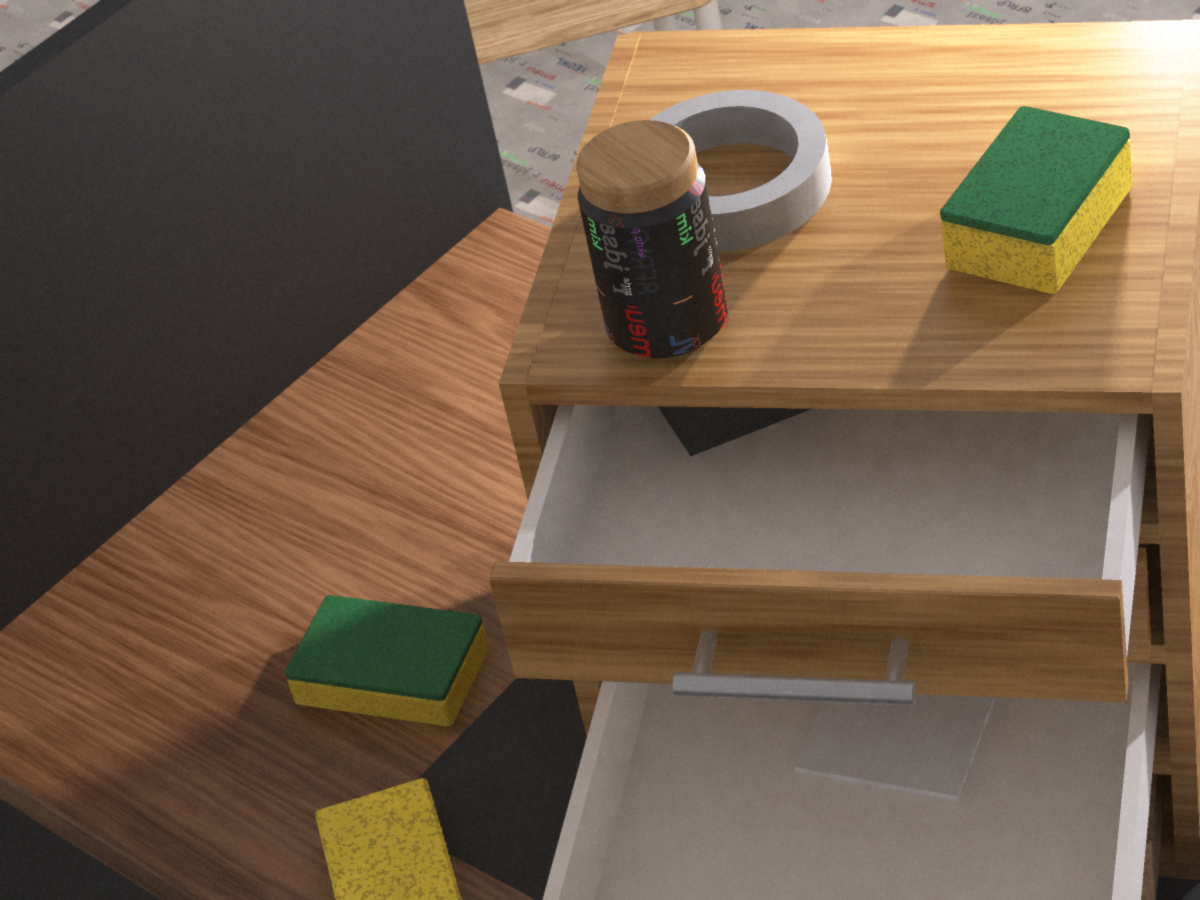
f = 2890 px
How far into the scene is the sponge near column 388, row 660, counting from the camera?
About 1.73 meters

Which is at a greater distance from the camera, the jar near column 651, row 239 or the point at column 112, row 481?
The point at column 112, row 481

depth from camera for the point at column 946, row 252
About 1.40 meters

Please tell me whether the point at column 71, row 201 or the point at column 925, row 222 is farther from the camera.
The point at column 71, row 201

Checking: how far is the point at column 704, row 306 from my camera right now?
About 1.38 meters

